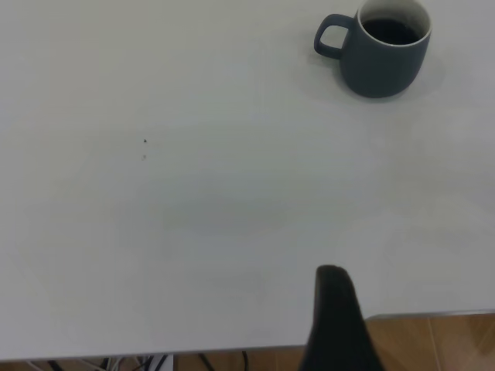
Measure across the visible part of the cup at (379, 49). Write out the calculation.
Physical size ≈ 13.0 cm
Endpoints: (315, 49), (426, 49)
Size in the image = 426 - 315 = 111 px
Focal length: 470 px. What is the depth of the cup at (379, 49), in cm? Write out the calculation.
Depth = focal length · physical size / size in the image = 470 · 13.0 / 111 = 55.0 cm
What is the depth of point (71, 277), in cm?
47.4
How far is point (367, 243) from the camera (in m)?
0.489
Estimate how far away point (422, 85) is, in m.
0.577
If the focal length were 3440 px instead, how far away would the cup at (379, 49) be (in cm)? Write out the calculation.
Depth = focal length · physical size / size in the image = 3440 · 13.0 / 111 = 402.9 cm
